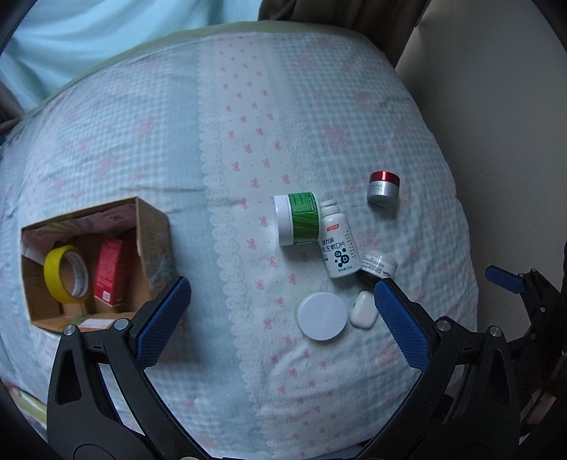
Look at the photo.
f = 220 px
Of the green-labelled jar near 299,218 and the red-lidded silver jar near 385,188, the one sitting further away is the red-lidded silver jar.
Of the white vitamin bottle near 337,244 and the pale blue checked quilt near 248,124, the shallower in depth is the white vitamin bottle.
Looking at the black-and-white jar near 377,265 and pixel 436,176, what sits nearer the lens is the black-and-white jar near 377,265.
